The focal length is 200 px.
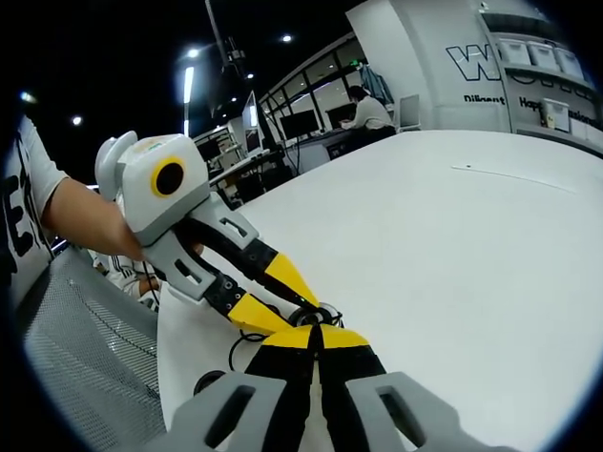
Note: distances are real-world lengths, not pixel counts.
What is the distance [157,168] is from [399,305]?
19.7 cm

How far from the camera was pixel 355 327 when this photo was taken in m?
0.134

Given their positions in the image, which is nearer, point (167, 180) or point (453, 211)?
point (167, 180)

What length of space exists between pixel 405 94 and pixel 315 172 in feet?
6.600

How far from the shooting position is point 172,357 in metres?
0.153

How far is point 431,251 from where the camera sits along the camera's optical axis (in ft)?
0.553

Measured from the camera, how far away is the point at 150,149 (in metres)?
0.099

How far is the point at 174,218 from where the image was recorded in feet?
0.439

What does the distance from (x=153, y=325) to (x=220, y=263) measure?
16.0 centimetres

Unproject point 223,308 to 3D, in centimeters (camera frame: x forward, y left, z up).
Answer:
(11.6, 5.0, -5.3)

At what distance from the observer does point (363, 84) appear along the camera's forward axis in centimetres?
189.2

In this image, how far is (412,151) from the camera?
0.511m

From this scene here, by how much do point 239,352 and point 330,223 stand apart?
21.1cm

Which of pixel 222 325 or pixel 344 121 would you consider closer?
pixel 222 325

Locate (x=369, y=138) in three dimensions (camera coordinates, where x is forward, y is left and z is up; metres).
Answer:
(1.843, -0.684, 0.893)

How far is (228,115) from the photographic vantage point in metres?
4.238

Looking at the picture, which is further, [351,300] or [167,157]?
[351,300]

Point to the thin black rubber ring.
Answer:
(329,314)
